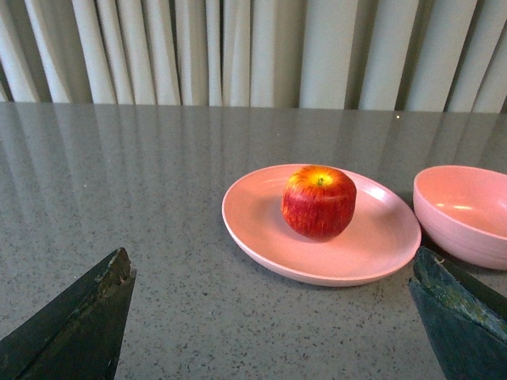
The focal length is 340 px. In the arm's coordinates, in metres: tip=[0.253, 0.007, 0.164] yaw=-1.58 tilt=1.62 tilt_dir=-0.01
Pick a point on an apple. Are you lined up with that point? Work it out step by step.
Apple: at (319, 203)
Spot straight below the gripper: below the picture
Gap right in the picture ≈ 0.069 m
Gap up in the picture ≈ 0.179 m
Picture right, in the arm's axes = (cos(yaw), sin(yaw)) = (cos(-1.58), sin(-1.58)) = (-0.009, -1.000)
Picture up, in the arm's axes = (-sin(yaw), cos(yaw)) = (1.000, -0.009)
Move = gap right × picture right + gap up × picture up = 0.069 × (-0.009, -1.000) + 0.179 × (1.000, -0.009) = (0.178, -0.071) m
Goal = tip + move = (0.253, 0.007) + (0.178, -0.071) = (0.431, -0.064) m
Distance to move = √(0.178² + (-0.071)²) = 0.192 m
Lined up (within 0.02 m)? 0.192 ≥ 0.02, so no
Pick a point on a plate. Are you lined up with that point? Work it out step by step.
Plate: at (253, 226)
Spot straight below the gripper: below the picture
Gap right in the picture ≈ 0.014 m
Gap up in the picture ≈ 0.209 m
Picture right, in the arm's axes = (cos(yaw), sin(yaw)) = (cos(-1.58), sin(-1.58)) = (-0.009, -1.000)
Picture up, in the arm's axes = (-sin(yaw), cos(yaw)) = (1.000, -0.009)
Move = gap right × picture right + gap up × picture up = 0.014 × (-0.009, -1.000) + 0.209 × (1.000, -0.009) = (0.209, -0.016) m
Goal = tip + move = (0.253, 0.007) + (0.209, -0.016) = (0.462, -0.009) m
Distance to move = √(0.209² + (-0.016)²) = 0.210 m
Lined up (within 0.02 m)? 0.210 ≥ 0.02, so no
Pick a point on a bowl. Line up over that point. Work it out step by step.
Bowl: at (465, 214)
Spot straight below the gripper: below the picture
Gap right in the picture ≈ 0.253 m
Gap up in the picture ≈ 0.234 m
Picture right, in the arm's axes = (cos(yaw), sin(yaw)) = (cos(-1.58), sin(-1.58)) = (-0.009, -1.000)
Picture up, in the arm's axes = (-sin(yaw), cos(yaw)) = (1.000, -0.009)
Move = gap right × picture right + gap up × picture up = 0.253 × (-0.009, -1.000) + 0.234 × (1.000, -0.009) = (0.232, -0.255) m
Goal = tip + move = (0.253, 0.007) + (0.232, -0.255) = (0.485, -0.248) m
Distance to move = √(0.232² + (-0.255)²) = 0.345 m
Lined up before moving (within 0.02 m)? 0.345 ≥ 0.02, so no
